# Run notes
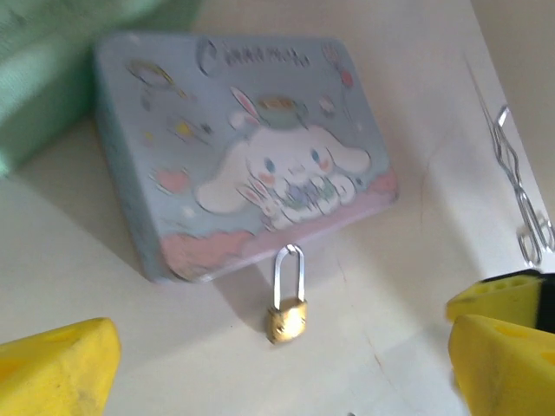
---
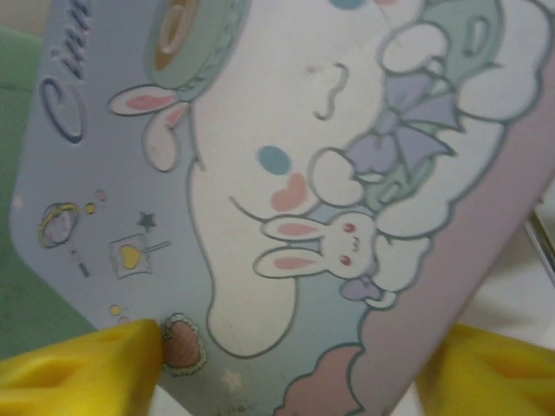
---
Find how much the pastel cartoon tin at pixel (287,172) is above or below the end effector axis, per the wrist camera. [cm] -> up: 4.8
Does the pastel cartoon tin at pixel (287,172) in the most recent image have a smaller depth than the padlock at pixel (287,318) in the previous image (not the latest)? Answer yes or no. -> Yes.
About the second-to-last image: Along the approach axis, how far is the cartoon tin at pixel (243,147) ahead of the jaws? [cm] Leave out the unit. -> 11.4
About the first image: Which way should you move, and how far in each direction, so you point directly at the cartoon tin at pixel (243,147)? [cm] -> left: 2.1; up: 2.0
